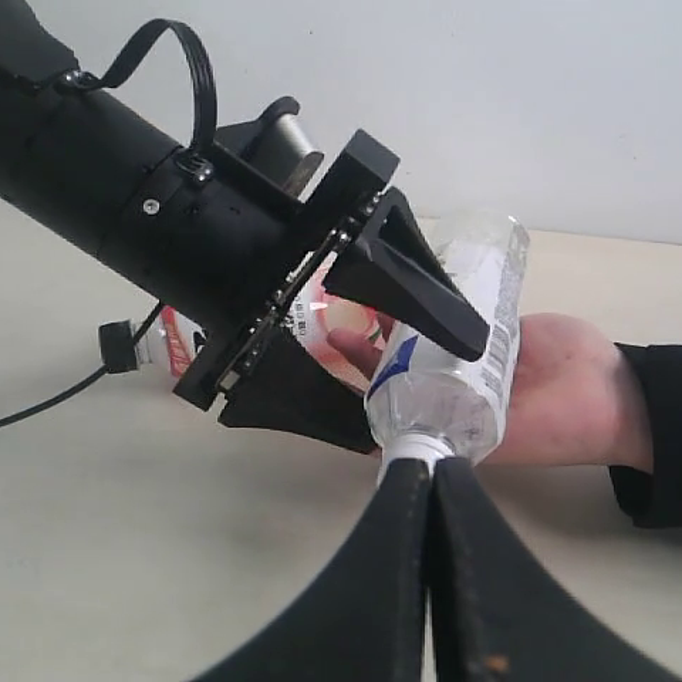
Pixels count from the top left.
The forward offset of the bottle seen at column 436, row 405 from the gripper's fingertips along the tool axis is 9.2 cm.
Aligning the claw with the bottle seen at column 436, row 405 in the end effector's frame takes 0.3 cm right and 2.8 cm down.
